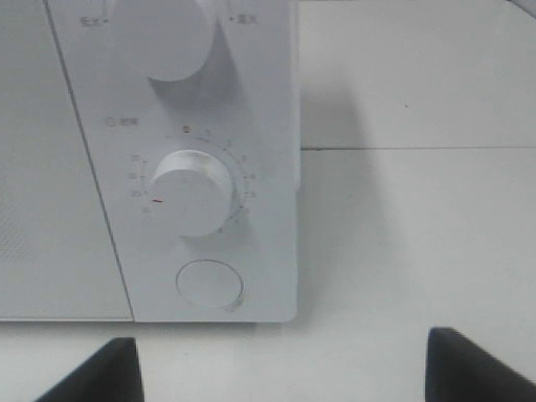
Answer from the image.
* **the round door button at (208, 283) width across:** 3.5 centimetres
